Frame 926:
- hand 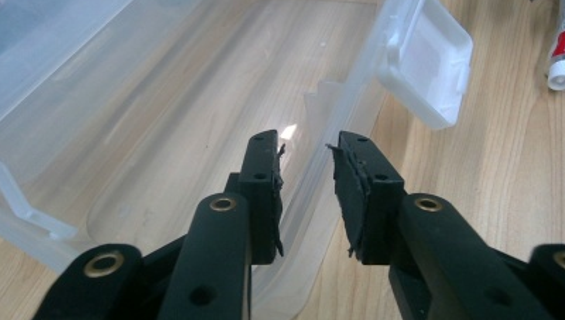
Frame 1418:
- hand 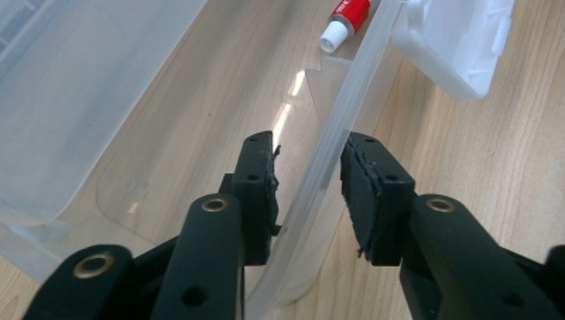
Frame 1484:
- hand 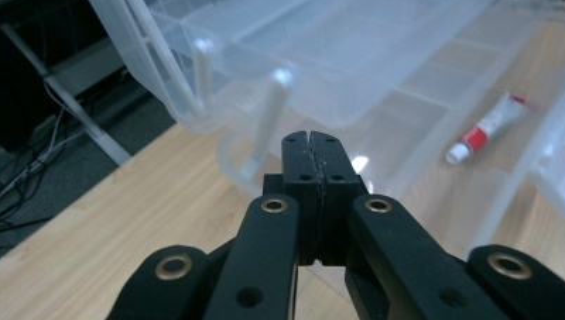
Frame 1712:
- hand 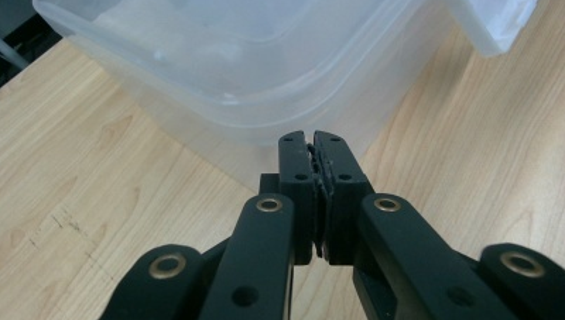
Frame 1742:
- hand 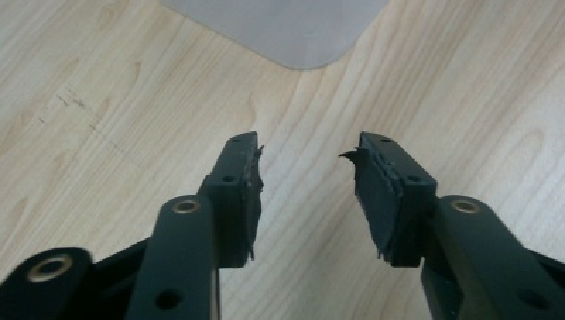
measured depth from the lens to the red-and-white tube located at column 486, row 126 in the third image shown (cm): 30.4
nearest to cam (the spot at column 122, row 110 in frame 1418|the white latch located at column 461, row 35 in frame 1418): white latch located at column 461, row 35 in frame 1418
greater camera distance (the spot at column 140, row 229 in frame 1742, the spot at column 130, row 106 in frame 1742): spot at column 130, row 106 in frame 1742
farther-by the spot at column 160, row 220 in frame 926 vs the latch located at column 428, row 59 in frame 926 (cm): 6.1
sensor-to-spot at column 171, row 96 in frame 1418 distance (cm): 24.5
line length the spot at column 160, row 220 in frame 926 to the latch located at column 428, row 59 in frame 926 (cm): 19.4
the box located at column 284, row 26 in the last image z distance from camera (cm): 19.1
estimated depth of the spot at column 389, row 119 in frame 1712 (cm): 21.8
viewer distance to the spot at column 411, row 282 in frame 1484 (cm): 5.2
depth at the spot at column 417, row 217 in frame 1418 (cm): 6.9
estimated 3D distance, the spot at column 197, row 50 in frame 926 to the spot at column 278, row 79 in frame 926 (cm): 10.6
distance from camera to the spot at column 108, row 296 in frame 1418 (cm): 5.1
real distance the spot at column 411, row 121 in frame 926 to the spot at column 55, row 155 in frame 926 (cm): 29.6
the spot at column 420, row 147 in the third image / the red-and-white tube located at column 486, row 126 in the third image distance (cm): 6.5
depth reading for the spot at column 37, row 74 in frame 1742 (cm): 24.7
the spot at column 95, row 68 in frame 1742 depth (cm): 22.9
